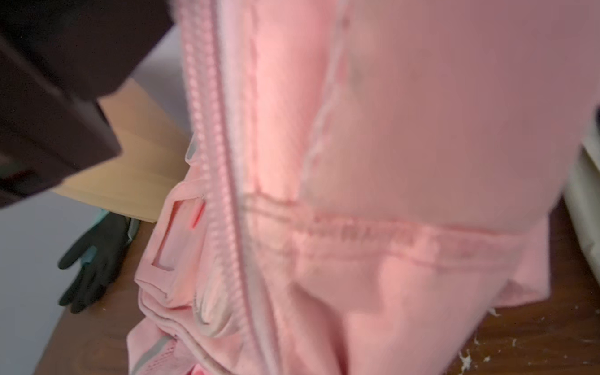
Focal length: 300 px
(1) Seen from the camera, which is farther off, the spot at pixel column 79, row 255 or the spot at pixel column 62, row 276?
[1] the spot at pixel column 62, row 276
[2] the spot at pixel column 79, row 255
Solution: [1]
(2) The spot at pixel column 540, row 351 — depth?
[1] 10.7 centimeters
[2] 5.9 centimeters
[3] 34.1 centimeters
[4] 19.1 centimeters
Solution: [4]
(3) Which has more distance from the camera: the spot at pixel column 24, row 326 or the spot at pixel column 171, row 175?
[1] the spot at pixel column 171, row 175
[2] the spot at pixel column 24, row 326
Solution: [2]
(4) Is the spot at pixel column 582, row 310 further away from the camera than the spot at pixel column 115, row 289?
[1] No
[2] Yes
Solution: [1]
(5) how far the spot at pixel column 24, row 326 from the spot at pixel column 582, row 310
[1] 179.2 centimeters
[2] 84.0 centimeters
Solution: [2]
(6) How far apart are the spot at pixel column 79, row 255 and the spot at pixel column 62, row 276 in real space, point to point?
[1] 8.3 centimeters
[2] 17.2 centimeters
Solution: [2]
